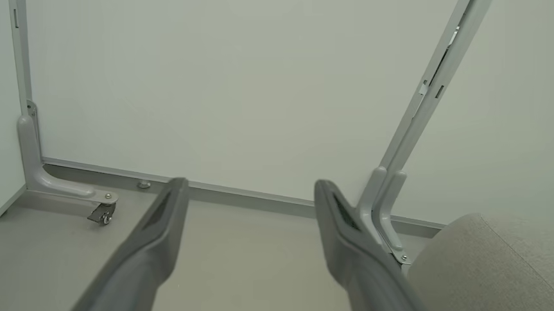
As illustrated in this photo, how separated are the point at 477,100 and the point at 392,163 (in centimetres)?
26.9

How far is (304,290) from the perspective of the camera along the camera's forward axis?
76.4cm

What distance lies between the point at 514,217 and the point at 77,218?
3.173 feet

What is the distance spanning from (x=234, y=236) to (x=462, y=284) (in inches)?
20.80

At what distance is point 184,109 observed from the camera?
794mm

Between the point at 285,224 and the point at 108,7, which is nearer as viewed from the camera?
the point at 108,7

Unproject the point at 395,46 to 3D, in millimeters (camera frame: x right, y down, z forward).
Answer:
(284, -264, 806)

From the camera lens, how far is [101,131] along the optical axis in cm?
78.2

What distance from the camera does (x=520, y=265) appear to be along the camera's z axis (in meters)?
0.53

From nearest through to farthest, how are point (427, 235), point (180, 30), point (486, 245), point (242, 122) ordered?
1. point (486, 245)
2. point (180, 30)
3. point (242, 122)
4. point (427, 235)

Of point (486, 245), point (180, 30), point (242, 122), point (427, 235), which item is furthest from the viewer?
point (427, 235)

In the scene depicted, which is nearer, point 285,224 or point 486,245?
point 486,245

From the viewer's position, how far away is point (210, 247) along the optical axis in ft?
2.61

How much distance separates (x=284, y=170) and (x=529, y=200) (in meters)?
0.83

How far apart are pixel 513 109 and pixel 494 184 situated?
24.8 centimetres

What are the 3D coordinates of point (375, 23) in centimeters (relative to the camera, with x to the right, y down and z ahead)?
(22.7, -30.9, 77.4)

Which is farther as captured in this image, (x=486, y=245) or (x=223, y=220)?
(x=223, y=220)

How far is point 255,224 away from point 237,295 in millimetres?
269

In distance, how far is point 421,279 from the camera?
68.2cm

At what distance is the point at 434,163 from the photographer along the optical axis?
0.98m

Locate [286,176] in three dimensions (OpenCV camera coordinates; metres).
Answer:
(0.028, 0.061, 0.932)

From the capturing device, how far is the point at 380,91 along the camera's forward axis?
33.60 inches

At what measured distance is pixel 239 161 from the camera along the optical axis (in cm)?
88.6
